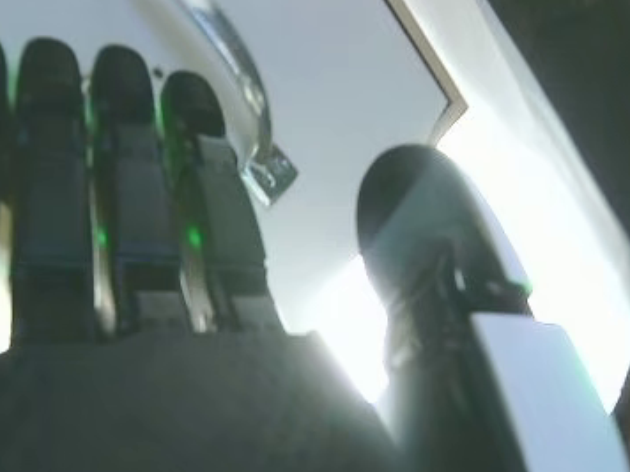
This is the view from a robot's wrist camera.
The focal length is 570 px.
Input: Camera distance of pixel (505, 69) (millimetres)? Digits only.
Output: 754
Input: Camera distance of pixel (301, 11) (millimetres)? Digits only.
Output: 346
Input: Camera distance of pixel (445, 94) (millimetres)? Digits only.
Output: 409
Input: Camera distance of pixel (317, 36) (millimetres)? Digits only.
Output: 352
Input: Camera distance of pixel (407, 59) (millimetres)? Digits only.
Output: 394
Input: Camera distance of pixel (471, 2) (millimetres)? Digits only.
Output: 728
